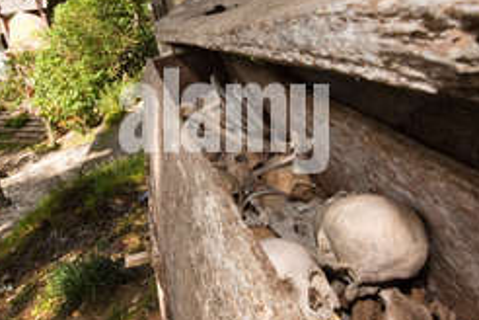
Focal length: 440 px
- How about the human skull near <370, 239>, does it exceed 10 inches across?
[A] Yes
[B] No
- B
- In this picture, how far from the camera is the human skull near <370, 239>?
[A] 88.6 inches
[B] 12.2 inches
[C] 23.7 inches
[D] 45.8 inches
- C
